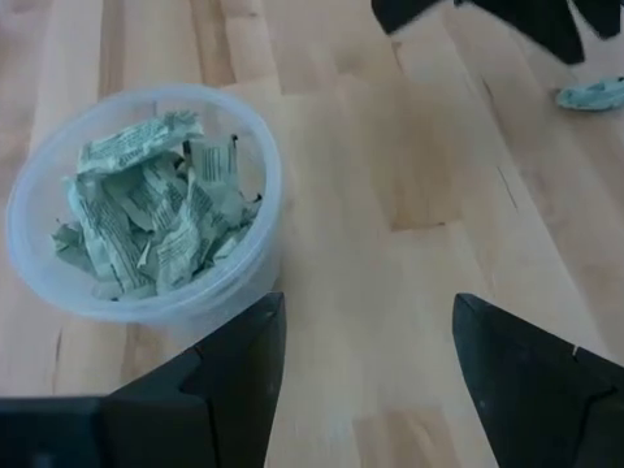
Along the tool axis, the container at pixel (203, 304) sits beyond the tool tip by 3.5cm.
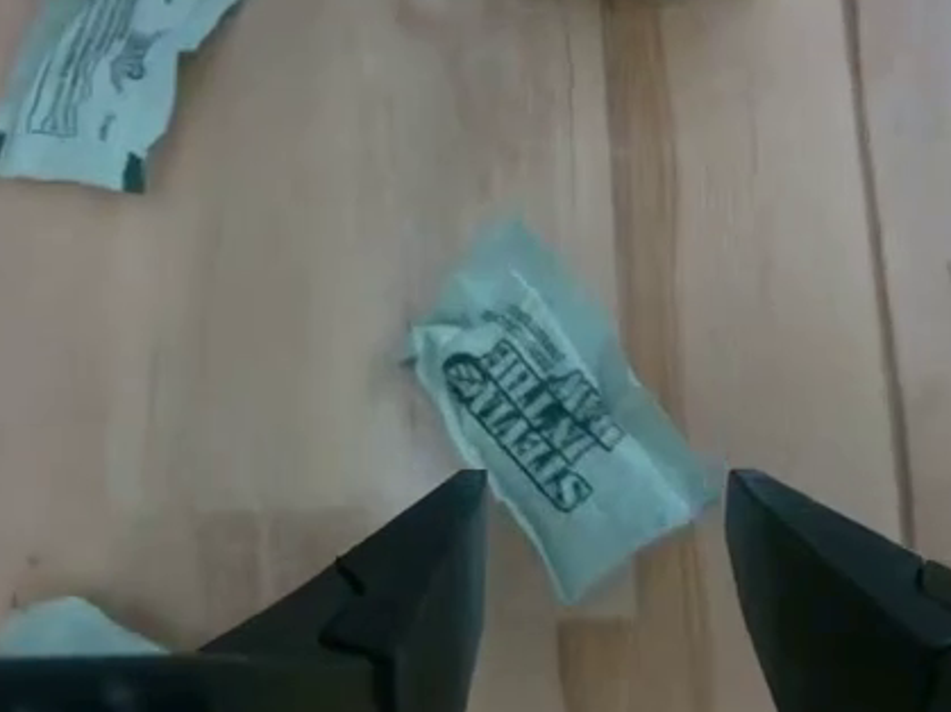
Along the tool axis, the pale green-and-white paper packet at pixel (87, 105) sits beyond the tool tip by 3.9cm.
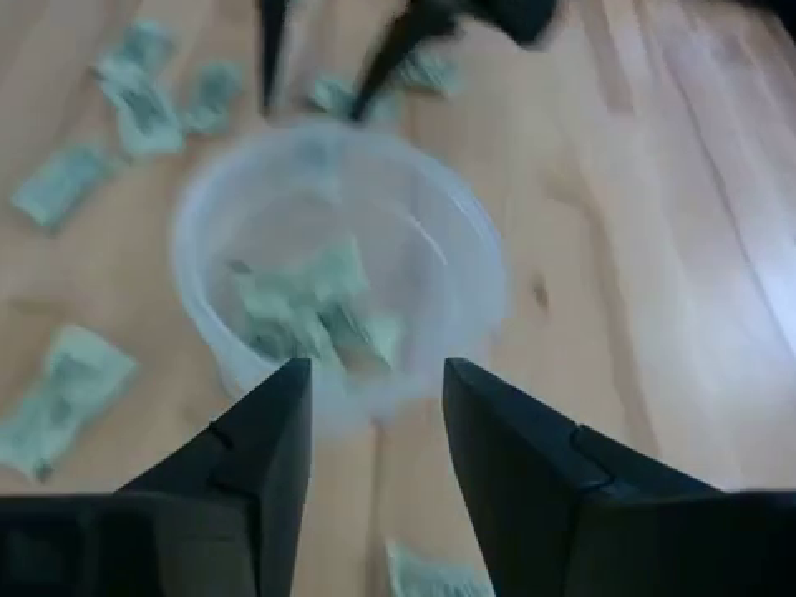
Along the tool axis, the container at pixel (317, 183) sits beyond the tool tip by 11.2cm.
